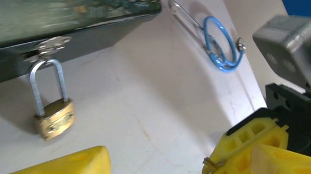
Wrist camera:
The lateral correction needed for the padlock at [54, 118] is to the left.
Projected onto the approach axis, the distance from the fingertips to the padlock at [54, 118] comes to 3in.
